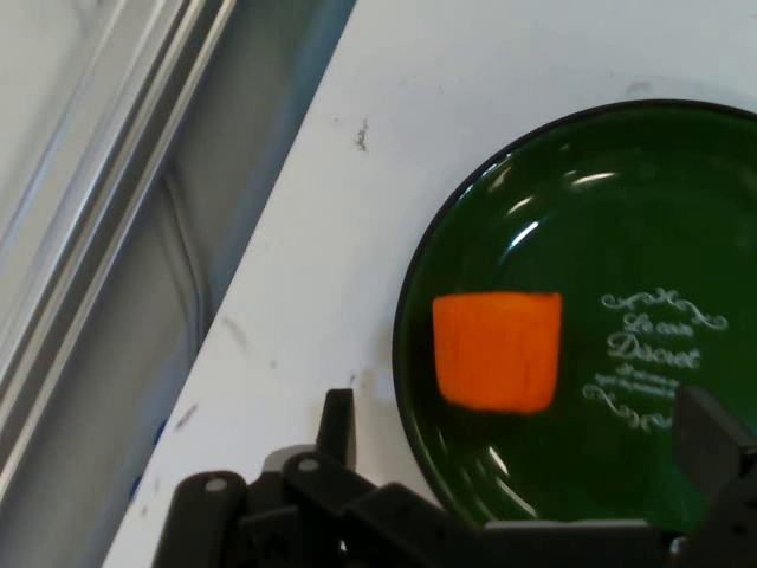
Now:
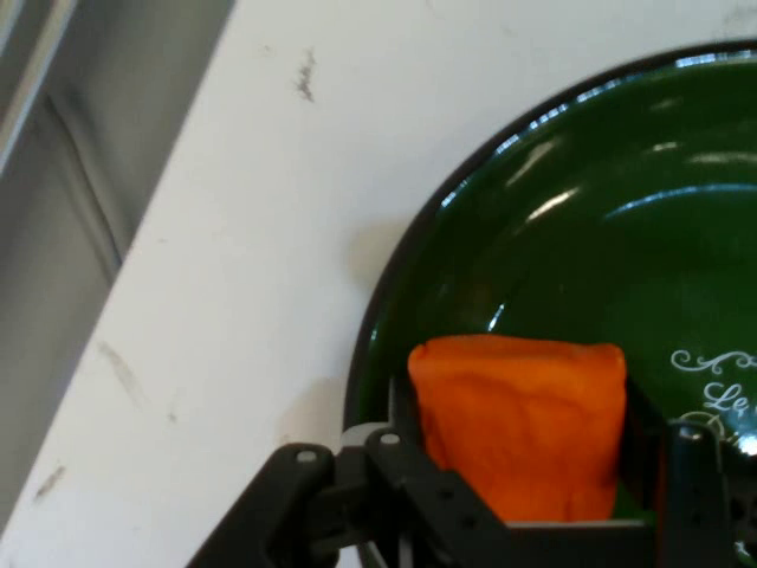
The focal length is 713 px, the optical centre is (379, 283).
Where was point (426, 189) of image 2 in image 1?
[442, 204]
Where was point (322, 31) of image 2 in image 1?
[371, 107]
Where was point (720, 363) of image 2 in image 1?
[633, 301]
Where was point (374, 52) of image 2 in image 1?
[406, 119]
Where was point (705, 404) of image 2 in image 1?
[625, 327]
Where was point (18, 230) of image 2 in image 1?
[128, 273]
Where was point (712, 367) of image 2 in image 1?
[628, 304]
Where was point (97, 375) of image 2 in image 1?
[222, 338]
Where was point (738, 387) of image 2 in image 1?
[645, 315]
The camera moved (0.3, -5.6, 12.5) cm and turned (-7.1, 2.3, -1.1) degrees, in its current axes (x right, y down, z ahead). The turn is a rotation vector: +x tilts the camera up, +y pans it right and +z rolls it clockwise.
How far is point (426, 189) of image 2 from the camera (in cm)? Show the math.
In image 1: (442, 204)
Lens distortion: small
With the camera's turn undone = (442, 204) rotated by (7.1, -2.3, 1.1) degrees = (417, 114)
Parallax in y = 114 - 189 = -75 px
Pixels from centre = 114 - 283 = -169 px
Depth = (focal length · move down - pixels from centre · move ahead) / parallax = (713 · (-5.6) - (-169) · 12.5) / (-75) = (-3992.8 - (-2112.5)) / (-75) = -1880.3 / (-75) = 25.1 cm
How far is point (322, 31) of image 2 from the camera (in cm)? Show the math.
In image 1: (371, 107)
Lens distortion: small
With the camera's turn undone = (371, 107) rotated by (7.1, -2.3, 1.1) degrees = (346, 9)
Parallax in x = 346 - 322 = 24 px
Pixels from centre = 346 - 379 = -33 px
Depth = (focal length · move right - pixels from centre · move ahead) / parallax = (713 · 0.3 - (-33) · 12.5) / 24 = (213.9 - (-412.5)) / 24 = 626.4 / 24 = 26.1 cm
